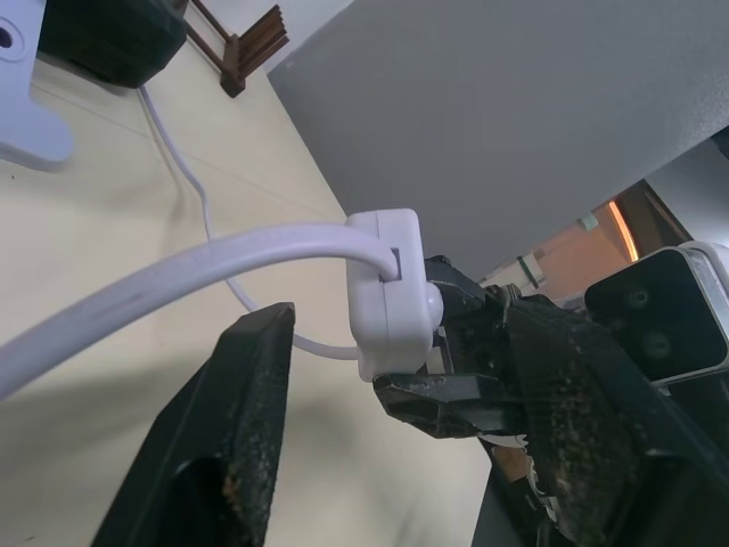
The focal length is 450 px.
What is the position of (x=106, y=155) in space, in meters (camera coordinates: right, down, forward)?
(-0.152, -0.071, 0.262)

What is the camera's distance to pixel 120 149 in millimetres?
275

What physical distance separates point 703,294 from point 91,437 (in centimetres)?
22.0

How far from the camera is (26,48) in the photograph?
0.677 ft

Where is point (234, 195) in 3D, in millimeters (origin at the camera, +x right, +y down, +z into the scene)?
(-108, -67, 372)

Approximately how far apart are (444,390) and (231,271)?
0.230 feet

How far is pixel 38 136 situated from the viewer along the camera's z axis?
0.210 meters

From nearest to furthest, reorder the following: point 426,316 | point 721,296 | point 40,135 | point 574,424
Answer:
point 574,424 → point 426,316 → point 721,296 → point 40,135

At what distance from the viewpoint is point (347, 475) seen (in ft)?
0.969

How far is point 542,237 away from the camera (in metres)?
0.694

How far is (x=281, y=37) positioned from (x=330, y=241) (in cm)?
51.1

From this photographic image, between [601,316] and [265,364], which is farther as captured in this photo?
[601,316]

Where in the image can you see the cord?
[172,268]

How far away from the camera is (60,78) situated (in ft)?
0.857

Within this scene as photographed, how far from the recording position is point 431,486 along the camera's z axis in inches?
15.71

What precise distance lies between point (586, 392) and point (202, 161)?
0.348m

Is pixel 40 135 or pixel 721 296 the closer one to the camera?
pixel 721 296

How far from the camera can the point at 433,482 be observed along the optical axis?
40.8 cm
